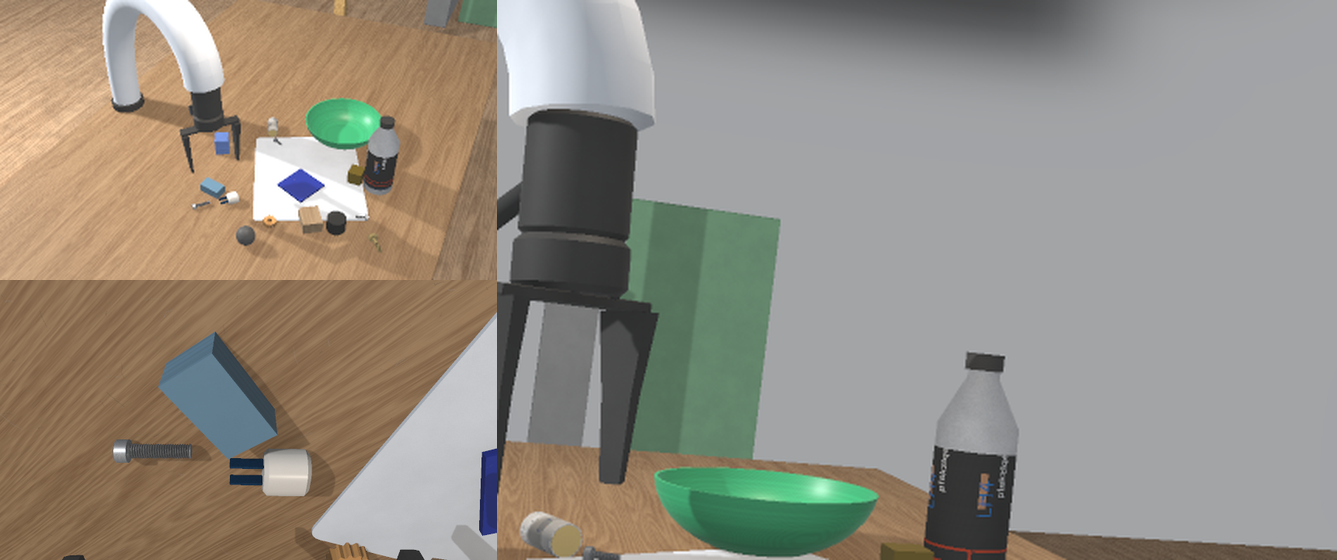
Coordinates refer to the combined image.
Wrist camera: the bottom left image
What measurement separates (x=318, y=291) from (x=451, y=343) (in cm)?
6.7

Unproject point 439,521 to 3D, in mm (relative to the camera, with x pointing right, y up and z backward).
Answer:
(126, -67, -239)

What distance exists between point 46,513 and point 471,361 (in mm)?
257

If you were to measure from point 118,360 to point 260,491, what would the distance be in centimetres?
11.3

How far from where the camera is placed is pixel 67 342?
0.161 metres

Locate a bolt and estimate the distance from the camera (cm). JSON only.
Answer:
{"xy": [148, 450], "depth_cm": 19.1}

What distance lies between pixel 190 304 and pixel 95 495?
5.44 inches

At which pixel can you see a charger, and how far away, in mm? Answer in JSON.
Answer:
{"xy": [278, 472], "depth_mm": 185}

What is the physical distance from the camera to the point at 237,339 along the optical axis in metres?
0.161

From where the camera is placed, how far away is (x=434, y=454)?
202mm

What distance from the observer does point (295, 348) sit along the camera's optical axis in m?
0.163

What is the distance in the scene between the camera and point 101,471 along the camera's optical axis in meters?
0.211

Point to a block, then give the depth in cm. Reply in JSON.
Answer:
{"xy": [219, 397], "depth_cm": 15.5}

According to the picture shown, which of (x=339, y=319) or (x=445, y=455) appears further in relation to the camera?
(x=445, y=455)

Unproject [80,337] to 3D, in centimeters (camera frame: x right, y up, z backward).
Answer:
(-7.4, 3.6, -16.0)

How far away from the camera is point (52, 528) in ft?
0.803

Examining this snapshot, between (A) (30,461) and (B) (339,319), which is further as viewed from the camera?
(A) (30,461)

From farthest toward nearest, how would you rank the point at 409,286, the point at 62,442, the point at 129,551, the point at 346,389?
the point at 129,551, the point at 62,442, the point at 346,389, the point at 409,286

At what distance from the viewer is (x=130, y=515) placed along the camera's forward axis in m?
0.237

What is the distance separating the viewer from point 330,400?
18.1 centimetres
